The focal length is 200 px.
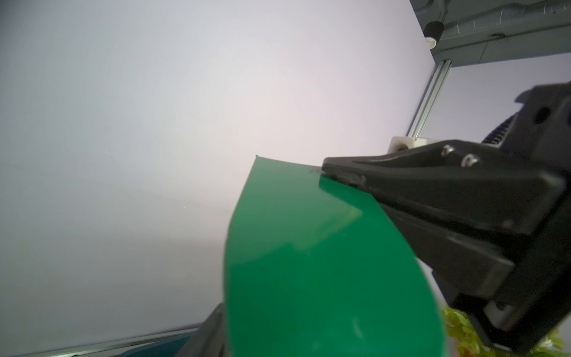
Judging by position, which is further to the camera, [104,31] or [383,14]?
[383,14]

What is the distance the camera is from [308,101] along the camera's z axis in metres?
0.473

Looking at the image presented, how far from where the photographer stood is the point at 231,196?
42.7 centimetres

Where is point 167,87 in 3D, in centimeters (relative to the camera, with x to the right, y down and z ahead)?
(-18.5, -15.6, 31.4)

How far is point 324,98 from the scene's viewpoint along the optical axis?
49.9cm

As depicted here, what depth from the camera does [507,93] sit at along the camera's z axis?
0.618m

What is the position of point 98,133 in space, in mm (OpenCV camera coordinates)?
(-265, -82, 285)

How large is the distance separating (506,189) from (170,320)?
1.783 ft

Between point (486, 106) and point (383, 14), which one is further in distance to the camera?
point (486, 106)

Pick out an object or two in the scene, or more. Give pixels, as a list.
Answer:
- blade (309, 263)

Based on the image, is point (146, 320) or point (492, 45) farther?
point (492, 45)

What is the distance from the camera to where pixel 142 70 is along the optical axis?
0.291 metres

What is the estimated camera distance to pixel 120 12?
262 millimetres

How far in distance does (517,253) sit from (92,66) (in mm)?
420

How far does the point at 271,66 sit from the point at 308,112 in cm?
12.9

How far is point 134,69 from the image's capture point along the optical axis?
286mm

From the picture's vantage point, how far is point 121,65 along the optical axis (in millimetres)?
277

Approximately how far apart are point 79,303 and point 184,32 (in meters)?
0.442
